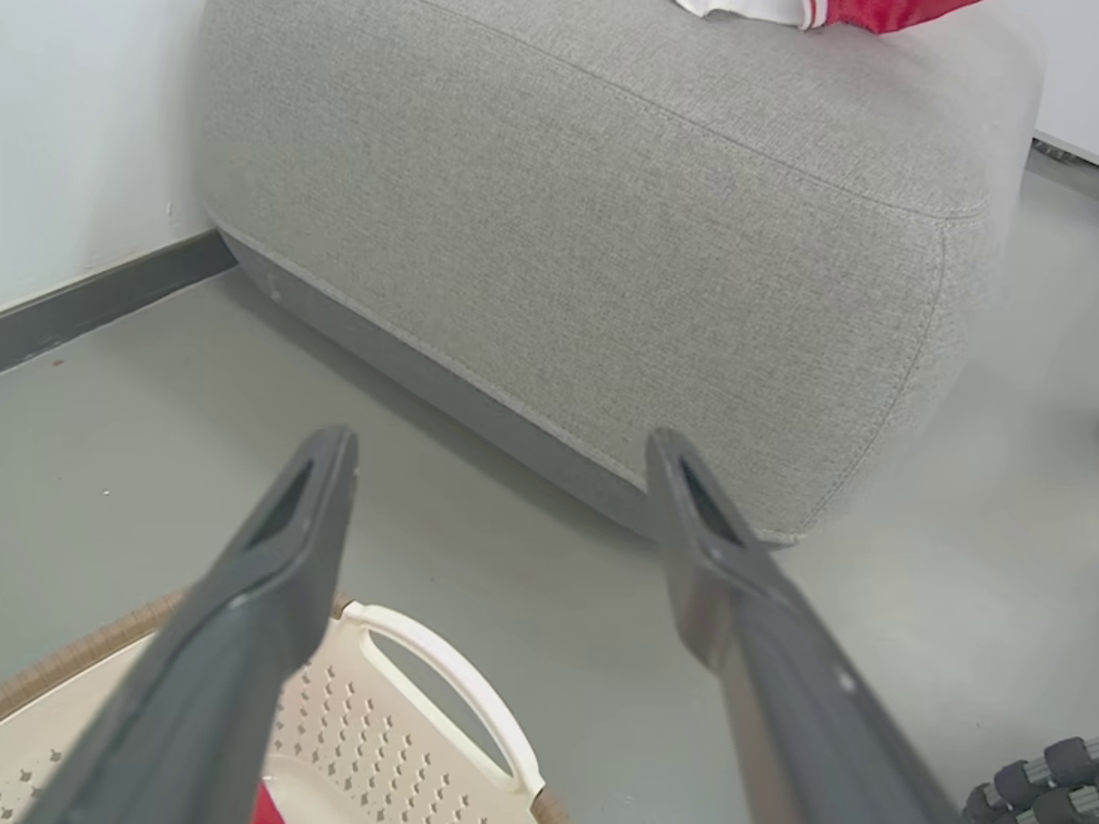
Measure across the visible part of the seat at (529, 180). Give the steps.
Real span ≈ 51.8 cm
Edges: (194, 83), (981, 312)
Span in the image = √((981 − 194)² + (312 − 83)²) = 820 px
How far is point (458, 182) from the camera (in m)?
0.42
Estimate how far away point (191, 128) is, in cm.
58.2
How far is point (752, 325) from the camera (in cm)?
36.8
